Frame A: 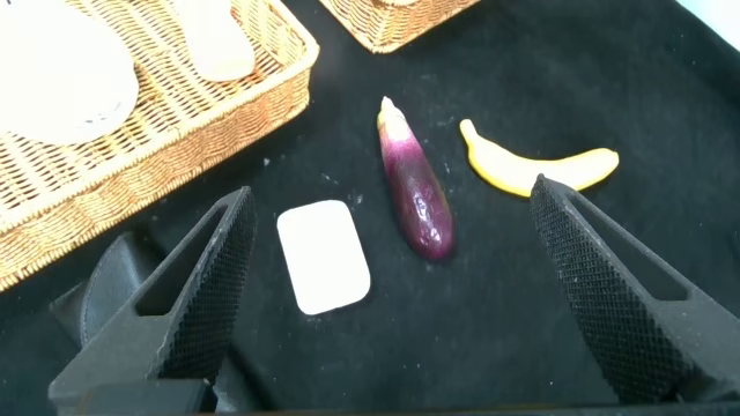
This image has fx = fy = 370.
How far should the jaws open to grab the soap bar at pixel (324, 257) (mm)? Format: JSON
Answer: {"answer_mm": 61}
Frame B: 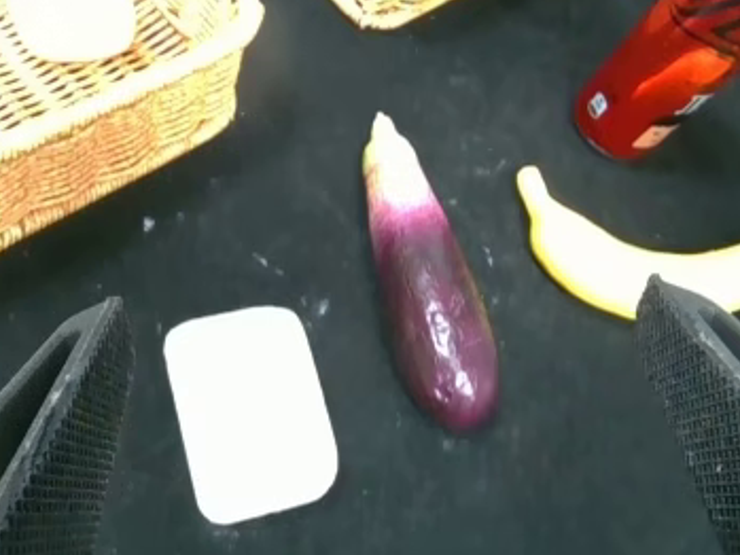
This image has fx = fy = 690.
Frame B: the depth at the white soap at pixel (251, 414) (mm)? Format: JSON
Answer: {"answer_mm": 281}
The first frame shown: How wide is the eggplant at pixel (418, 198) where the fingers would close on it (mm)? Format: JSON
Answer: {"answer_mm": 41}
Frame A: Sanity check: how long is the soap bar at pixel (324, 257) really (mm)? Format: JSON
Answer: {"answer_mm": 87}
